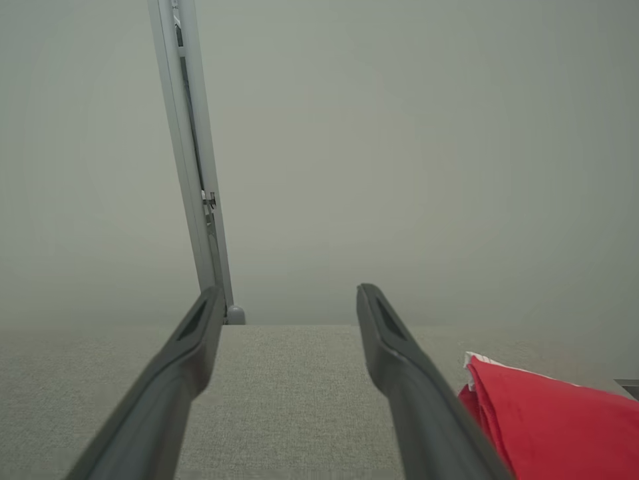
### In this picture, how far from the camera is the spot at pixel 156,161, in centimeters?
Roughly 62.4 cm from the viewpoint.

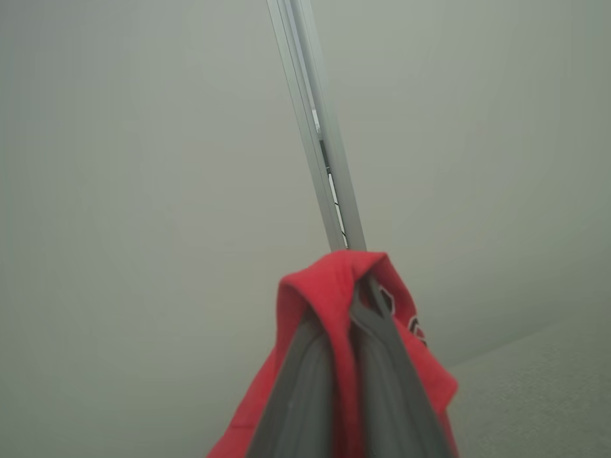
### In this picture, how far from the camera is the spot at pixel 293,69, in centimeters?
Roughly 62.6 cm from the viewpoint.

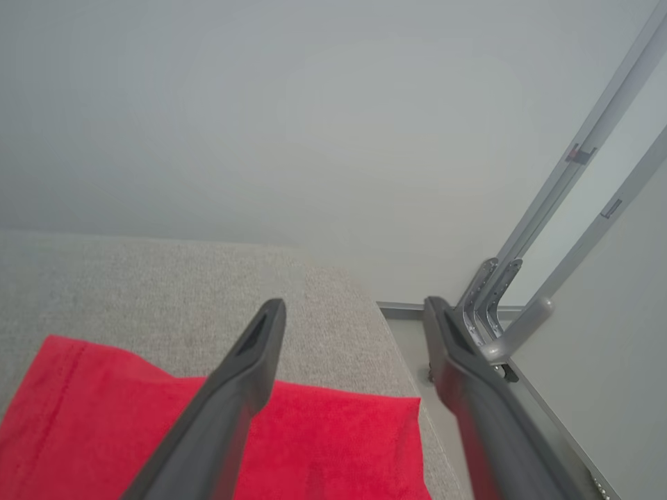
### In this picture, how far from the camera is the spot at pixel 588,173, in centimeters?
Roughly 63.4 cm from the viewpoint.

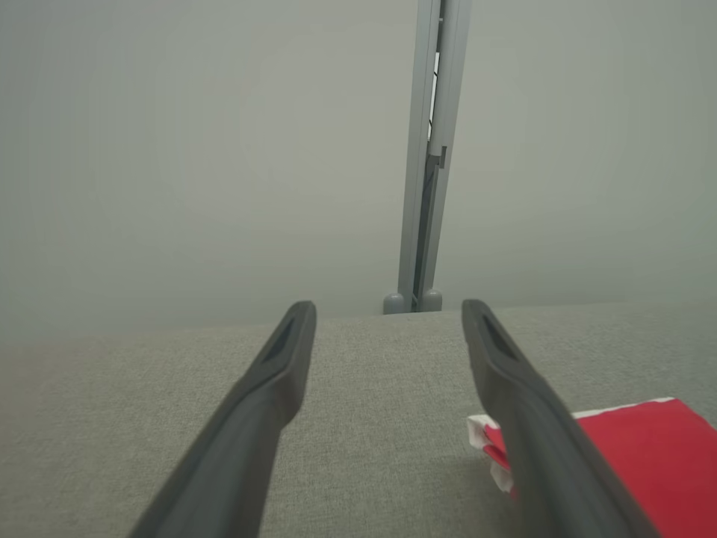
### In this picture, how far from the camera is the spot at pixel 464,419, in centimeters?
Roughly 24.3 cm from the viewpoint.

